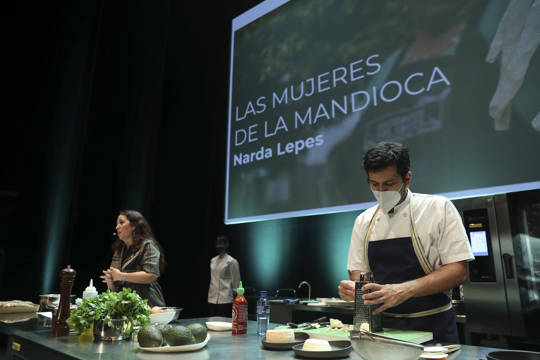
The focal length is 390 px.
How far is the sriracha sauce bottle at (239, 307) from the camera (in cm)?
144.0
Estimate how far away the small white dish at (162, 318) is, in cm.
145.3
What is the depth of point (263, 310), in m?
1.43
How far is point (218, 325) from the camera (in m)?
1.52
